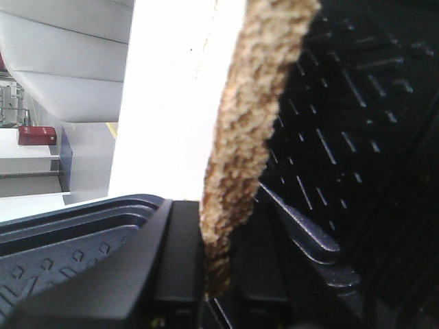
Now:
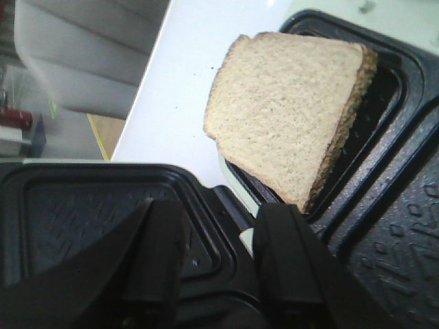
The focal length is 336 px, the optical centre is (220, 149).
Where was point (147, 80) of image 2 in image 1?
[129, 76]
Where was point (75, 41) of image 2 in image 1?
[63, 47]
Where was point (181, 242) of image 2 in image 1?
on the gripper
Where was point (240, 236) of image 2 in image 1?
hidden
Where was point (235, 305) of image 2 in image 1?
out of view
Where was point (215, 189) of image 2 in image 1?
hidden
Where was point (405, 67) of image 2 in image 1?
out of view
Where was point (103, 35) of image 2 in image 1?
[90, 36]
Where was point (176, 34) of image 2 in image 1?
[148, 15]
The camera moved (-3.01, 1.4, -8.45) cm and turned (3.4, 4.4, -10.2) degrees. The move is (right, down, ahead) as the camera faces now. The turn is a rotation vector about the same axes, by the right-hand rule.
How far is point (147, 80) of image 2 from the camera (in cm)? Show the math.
Same point in image 1: (129, 76)
Lens distortion: small
Without the rotation = (129, 76) rotated by (-3.4, -4.4, 10.2) degrees = (115, 78)
Shift in x = 115 − 147 = -32 px
Pixels from centre = 115 − 220 = -105 px
Depth = (focal length × move right − pixels from centre × move ahead) / shift = (336 × (-3.01) − (-105) × (-8.45)) / (-32) = (-1011.36 − 887.25) / (-32) = -1898.61 / (-32) = 59.3 cm
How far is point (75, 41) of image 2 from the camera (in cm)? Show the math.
Same point in image 1: (63, 47)
Lens distortion: small
Without the rotation = (63, 47) rotated by (-3.4, -4.4, 10.2) degrees = (53, 36)
Shift in x = 53 − 75 = -22 px
Pixels from centre = 53 − 220 = -167 px
Depth = (focal length × move right − pixels from centre × move ahead) / shift = (336 × (-3.01) − (-167) × (-8.45)) / (-22) = (-1011.36 − 1411.15) / (-22) = -2422.51 / (-22) = 110.1 cm
